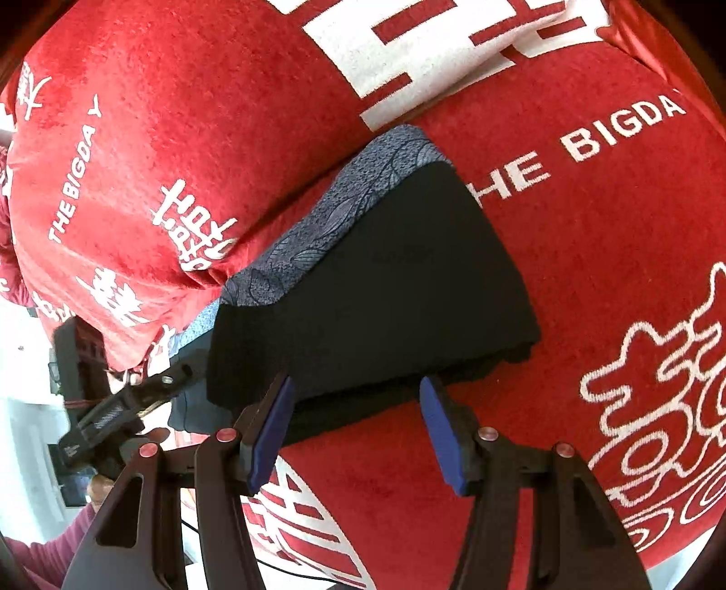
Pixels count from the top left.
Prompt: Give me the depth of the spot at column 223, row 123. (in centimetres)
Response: 19.9cm

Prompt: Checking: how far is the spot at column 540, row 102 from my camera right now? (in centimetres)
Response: 13.6cm

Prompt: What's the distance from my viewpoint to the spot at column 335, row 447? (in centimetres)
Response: 20.7cm

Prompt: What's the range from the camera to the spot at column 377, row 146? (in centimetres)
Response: 16.9cm

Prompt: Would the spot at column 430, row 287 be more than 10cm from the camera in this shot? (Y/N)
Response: Y

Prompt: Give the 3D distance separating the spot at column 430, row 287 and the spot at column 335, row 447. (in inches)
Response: 5.9in

